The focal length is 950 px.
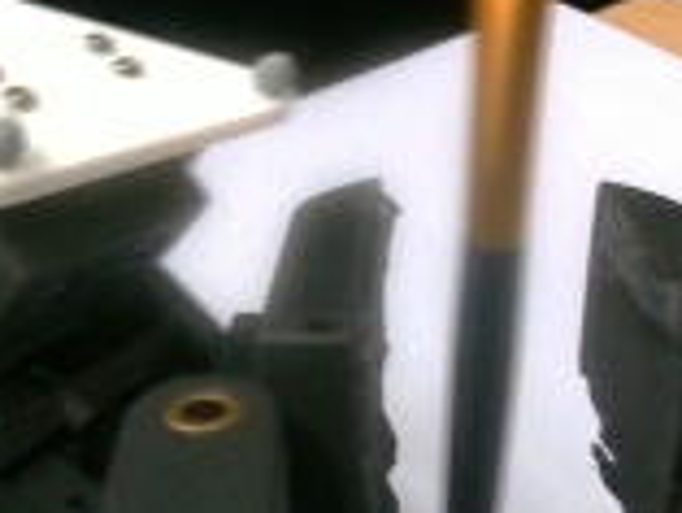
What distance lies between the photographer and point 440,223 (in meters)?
0.45

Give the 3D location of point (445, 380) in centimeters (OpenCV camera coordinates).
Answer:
(4.2, 4.9, 37.5)

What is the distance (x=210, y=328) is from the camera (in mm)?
195

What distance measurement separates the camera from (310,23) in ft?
4.50

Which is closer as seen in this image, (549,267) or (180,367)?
(180,367)

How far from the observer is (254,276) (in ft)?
1.45

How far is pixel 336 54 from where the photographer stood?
142.0 centimetres

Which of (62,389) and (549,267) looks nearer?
(62,389)

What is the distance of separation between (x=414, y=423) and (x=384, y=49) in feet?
3.81

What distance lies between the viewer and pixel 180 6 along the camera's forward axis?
1.27 meters

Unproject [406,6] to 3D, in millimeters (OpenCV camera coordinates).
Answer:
(101, -382, 1427)

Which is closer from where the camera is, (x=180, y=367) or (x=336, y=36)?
(x=180, y=367)

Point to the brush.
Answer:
[497,271]

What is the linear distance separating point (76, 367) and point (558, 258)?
0.29m

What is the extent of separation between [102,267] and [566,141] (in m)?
0.37

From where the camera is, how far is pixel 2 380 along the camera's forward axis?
0.17 metres

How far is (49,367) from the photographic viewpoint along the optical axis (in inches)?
6.83
